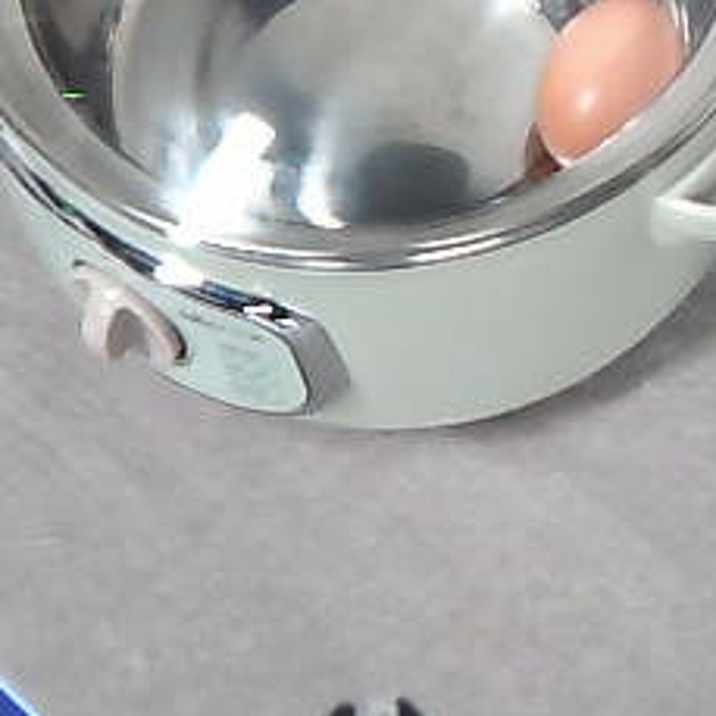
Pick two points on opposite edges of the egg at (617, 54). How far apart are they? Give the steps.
Actual size ≈ 5.3 cm
Opposite edges: (539, 133), (665, 7)
Size in the image = √((665 - 539)² + (133 - 7)²) = 178 px
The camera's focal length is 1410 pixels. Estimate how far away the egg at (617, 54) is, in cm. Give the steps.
Distance from the camera = focal length × actual size / size in the image = 1410 × 5.3 / 178 = 42.0 cm
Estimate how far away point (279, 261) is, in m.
0.362
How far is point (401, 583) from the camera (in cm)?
46.9
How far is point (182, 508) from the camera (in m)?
0.484
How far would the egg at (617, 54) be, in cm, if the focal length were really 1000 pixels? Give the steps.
Distance from the camera = focal length × actual size / size in the image = 1000 × 5.3 / 178 = 29.8 cm
